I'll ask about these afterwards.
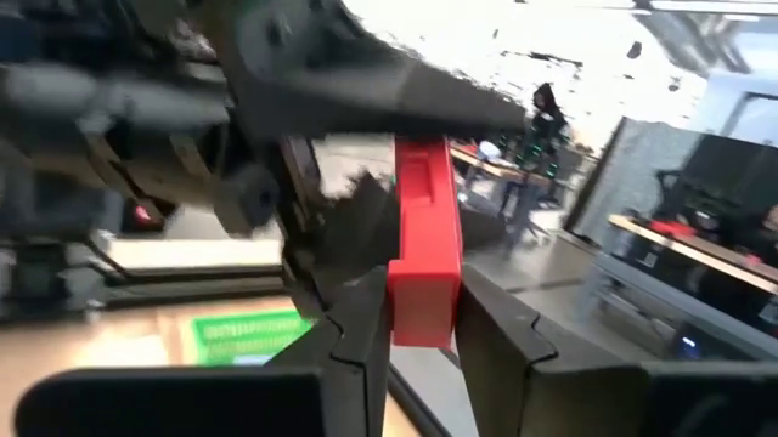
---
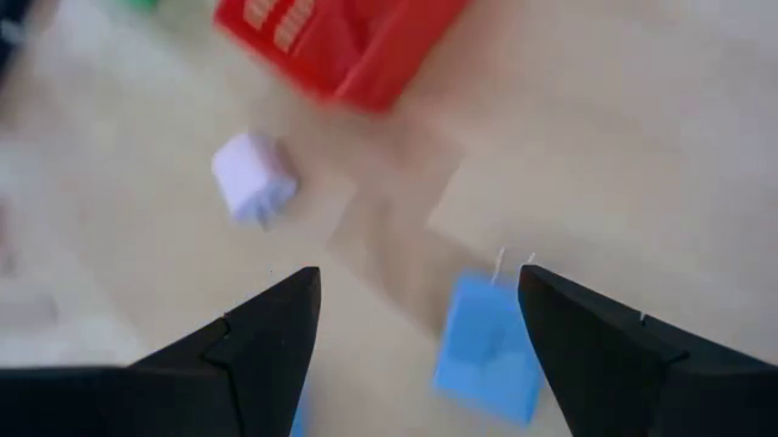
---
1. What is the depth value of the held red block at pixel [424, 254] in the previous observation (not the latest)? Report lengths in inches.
3.5 inches
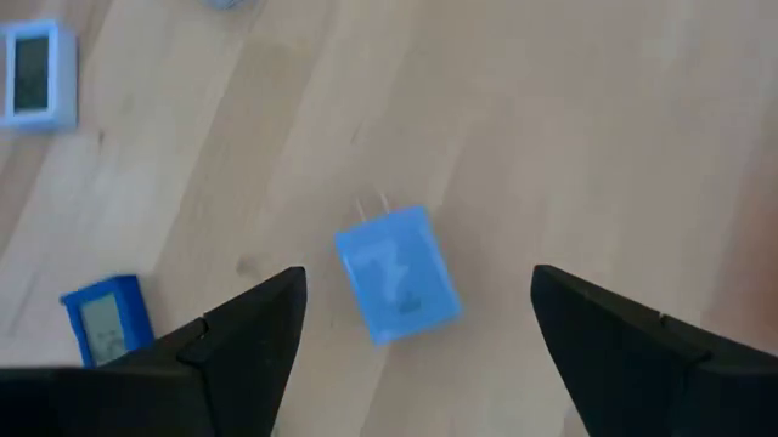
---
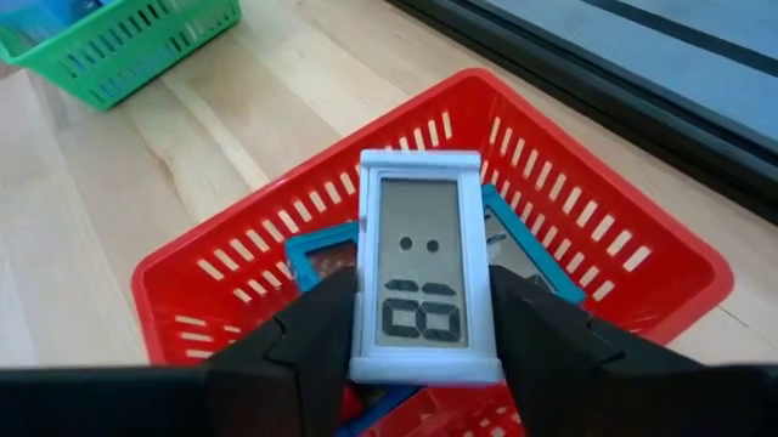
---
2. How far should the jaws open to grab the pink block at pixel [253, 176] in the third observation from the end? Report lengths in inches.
1.7 inches
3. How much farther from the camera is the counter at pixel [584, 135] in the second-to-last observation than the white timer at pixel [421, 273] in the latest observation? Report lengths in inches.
4.2 inches
